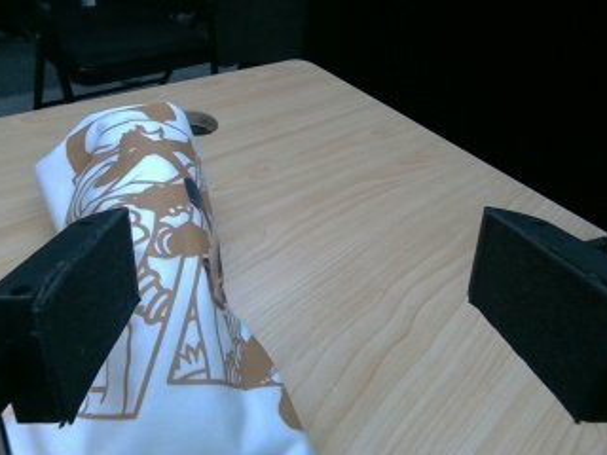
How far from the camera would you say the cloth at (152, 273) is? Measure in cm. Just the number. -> 16.7
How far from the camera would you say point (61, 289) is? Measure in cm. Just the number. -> 6.6
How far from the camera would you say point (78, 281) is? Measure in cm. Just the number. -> 7.1
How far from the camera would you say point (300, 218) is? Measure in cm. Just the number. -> 34.3
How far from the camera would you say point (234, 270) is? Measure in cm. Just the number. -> 28.7
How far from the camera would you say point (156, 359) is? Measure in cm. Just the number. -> 15.3
